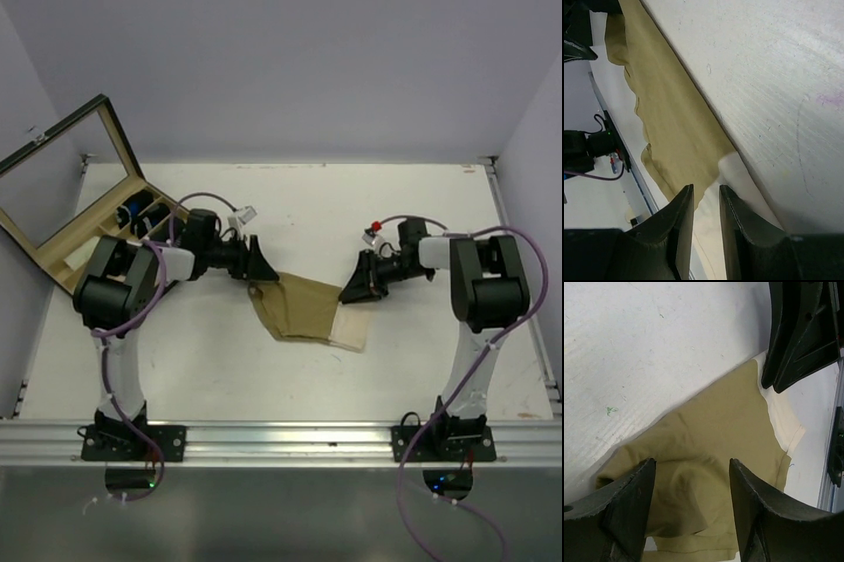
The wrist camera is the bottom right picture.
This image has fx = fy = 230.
Relative to where the hand is now, is the underwear located at (x=712, y=422) left or right? right
Tell me whether the jaws would still fall short of the underwear located at (x=712, y=422) once pushed 3.9 centimetres along their axis. yes
